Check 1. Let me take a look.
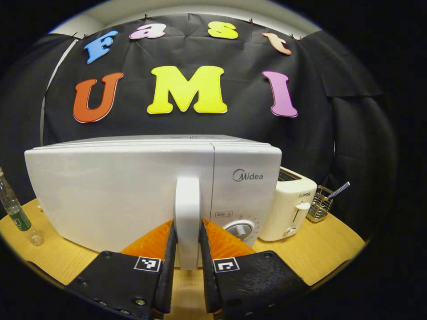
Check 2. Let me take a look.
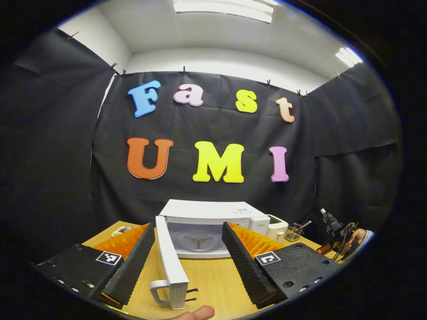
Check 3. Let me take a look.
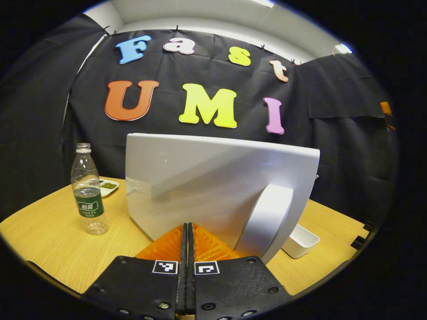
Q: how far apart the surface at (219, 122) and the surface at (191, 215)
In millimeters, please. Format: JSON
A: {"answer_mm": 703}
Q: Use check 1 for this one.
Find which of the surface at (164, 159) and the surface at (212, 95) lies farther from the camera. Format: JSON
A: {"answer": "surface at (212, 95)"}
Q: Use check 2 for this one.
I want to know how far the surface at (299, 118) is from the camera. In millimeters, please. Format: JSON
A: {"answer_mm": 1048}
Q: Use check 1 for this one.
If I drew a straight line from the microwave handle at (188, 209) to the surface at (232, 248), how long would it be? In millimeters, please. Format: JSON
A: {"answer_mm": 48}
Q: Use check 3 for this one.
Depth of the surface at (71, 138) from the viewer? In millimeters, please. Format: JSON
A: {"answer_mm": 473}
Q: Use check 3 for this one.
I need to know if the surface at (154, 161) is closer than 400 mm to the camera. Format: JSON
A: {"answer": true}
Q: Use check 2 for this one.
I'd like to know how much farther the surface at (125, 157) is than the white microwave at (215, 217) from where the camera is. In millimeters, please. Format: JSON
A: {"answer_mm": 320}
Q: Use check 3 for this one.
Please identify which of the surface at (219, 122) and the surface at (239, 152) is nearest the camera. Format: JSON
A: {"answer": "surface at (239, 152)"}
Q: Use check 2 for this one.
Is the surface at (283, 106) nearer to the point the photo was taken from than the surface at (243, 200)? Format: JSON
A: {"answer": false}
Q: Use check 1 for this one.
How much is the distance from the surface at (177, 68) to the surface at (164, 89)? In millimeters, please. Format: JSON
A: {"answer_mm": 140}
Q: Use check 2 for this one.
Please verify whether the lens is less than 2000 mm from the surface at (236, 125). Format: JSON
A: {"answer": true}
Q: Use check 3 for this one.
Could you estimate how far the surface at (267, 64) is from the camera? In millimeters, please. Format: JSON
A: {"answer_mm": 859}
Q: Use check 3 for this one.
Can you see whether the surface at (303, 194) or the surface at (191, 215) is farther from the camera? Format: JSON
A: {"answer": "surface at (191, 215)"}
